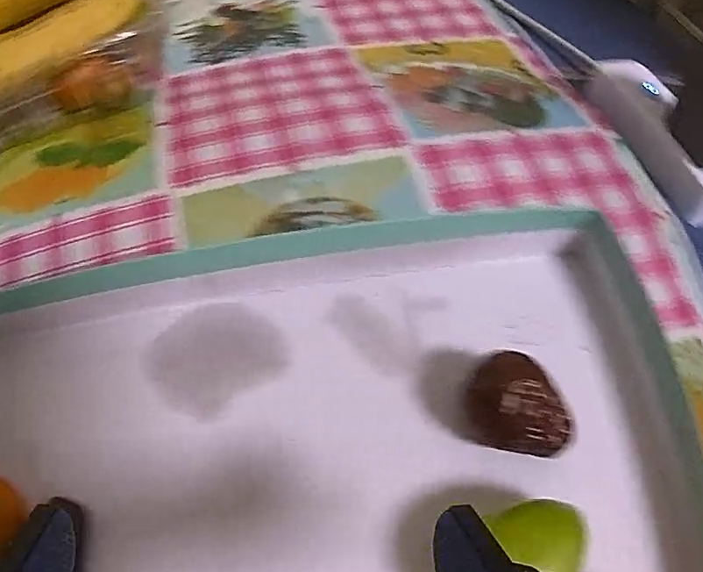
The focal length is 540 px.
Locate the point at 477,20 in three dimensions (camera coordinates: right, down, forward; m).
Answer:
(0.103, -0.203, 0.370)

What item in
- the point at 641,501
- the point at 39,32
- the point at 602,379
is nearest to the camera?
the point at 641,501

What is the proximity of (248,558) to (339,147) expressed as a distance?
7.68 inches

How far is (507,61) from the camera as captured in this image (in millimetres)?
341

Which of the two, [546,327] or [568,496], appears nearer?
[568,496]

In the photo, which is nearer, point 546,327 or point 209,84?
point 546,327

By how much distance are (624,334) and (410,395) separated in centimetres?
10.0

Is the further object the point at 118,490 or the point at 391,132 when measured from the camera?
the point at 391,132

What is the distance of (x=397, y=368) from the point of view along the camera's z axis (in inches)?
8.17

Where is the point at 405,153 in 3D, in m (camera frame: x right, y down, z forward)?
(0.029, -0.067, 0.267)

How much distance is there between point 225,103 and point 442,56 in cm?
14.9

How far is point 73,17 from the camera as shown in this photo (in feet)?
0.85

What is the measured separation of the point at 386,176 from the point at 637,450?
16.7cm

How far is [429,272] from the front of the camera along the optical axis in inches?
9.18

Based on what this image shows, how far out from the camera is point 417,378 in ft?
0.68

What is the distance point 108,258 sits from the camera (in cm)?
23.1

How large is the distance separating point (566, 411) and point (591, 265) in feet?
0.27

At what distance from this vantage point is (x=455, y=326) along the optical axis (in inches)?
8.63

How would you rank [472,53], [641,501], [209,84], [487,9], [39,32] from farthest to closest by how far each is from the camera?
1. [487,9]
2. [472,53]
3. [209,84]
4. [39,32]
5. [641,501]

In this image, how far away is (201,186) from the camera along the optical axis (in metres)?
0.25

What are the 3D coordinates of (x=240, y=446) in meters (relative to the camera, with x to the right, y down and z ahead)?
(-0.040, 0.059, 0.187)

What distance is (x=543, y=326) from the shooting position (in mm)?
222

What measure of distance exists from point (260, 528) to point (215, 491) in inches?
0.85
